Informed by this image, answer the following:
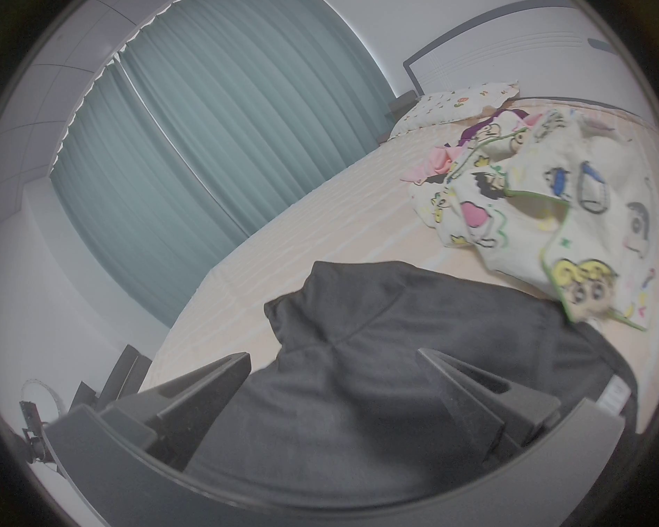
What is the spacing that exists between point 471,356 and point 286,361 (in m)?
0.163

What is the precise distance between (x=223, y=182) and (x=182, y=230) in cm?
58.1

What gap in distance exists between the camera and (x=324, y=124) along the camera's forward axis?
1.163m

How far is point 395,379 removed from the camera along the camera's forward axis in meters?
0.111

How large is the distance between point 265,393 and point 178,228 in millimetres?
1741

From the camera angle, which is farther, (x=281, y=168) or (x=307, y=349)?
(x=281, y=168)

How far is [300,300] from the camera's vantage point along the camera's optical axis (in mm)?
238

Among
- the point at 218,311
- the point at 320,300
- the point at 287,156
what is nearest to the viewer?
the point at 320,300

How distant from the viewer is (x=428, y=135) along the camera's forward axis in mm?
583

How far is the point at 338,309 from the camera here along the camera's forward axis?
0.190 meters

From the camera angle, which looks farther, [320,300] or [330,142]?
[330,142]

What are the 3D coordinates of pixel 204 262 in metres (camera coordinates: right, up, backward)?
(-1.156, 0.014, -1.461)

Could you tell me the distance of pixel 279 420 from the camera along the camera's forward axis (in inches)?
4.74

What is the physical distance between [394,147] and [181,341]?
45.49 inches

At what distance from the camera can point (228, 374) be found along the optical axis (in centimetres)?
6.6

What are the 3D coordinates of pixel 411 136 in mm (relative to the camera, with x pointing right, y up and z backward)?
(395, 612, -714)

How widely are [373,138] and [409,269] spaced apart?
1.561m

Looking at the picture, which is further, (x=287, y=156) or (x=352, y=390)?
(x=287, y=156)

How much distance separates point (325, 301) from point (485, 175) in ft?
0.700

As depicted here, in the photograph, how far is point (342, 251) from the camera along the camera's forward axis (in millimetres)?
297

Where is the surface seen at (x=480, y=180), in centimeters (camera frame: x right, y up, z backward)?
(14.0, 7.8, -12.8)

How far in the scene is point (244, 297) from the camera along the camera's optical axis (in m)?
0.389

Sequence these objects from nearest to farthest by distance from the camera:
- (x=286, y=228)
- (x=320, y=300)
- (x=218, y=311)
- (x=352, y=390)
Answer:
(x=352, y=390) < (x=320, y=300) < (x=218, y=311) < (x=286, y=228)
